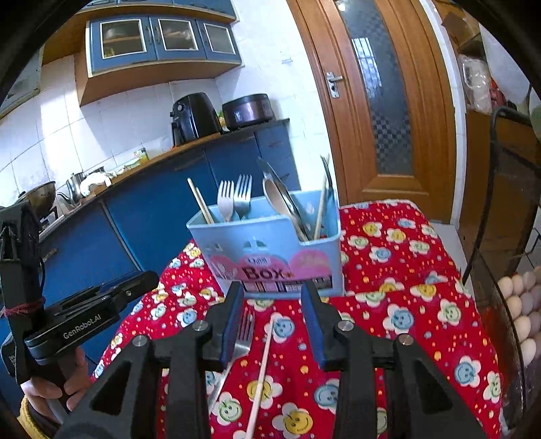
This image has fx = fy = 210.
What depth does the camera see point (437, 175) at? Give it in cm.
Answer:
It's about 96.9 centimetres away.
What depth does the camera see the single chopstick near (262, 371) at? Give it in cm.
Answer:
It's about 19.3 centimetres away.
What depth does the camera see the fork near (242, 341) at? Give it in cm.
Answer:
It's about 23.7 centimetres away.
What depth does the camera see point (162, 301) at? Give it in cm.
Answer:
It's about 34.4 centimetres away.
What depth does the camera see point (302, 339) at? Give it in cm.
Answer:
It's about 22.4 centimetres away.
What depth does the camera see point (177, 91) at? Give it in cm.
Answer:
It's about 106.4 centimetres away.
